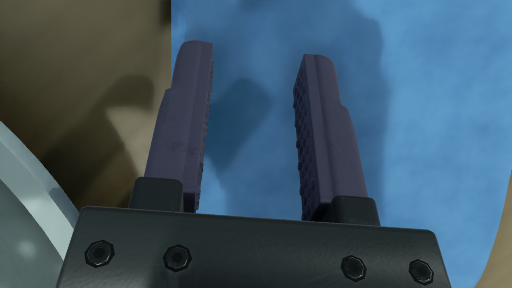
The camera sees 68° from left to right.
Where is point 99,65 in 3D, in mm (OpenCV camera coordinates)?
(-61, -31, 147)

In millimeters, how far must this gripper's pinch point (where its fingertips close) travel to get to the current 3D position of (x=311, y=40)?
30

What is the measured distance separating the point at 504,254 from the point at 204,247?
0.601 ft

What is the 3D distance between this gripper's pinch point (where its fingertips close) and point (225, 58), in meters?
0.021

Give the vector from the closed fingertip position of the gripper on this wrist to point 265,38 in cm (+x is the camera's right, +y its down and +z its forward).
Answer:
(0.4, -1.4, 1.5)

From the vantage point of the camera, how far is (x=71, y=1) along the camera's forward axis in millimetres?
140

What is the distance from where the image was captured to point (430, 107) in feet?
0.516

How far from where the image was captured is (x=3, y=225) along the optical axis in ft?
0.527

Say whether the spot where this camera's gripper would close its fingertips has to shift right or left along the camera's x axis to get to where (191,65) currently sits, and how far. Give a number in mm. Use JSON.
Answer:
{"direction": "left", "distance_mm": 19}

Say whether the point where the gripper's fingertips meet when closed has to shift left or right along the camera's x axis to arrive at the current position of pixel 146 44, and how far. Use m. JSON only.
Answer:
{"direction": "left", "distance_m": 0.042}

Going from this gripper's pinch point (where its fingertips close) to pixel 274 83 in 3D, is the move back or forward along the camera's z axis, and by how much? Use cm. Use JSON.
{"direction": "forward", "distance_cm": 2.2}

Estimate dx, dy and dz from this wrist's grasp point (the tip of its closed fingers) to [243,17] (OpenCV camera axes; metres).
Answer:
(-0.004, -0.021, 0.012)

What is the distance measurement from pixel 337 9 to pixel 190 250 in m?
0.110

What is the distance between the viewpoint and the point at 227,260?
0.217 feet

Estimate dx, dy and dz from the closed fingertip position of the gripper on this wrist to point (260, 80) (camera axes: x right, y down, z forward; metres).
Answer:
(0.002, 0.001, 0.020)

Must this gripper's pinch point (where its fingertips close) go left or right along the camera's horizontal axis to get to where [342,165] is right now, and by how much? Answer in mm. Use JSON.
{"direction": "right", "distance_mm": 22}

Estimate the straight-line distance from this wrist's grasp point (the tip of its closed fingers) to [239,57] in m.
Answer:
0.018

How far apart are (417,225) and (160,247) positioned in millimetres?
138

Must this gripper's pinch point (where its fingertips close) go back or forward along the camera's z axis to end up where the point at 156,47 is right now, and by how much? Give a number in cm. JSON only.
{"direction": "forward", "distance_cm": 1.9}

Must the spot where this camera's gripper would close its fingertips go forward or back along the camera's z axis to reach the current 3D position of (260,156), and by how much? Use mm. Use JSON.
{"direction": "forward", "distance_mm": 29}
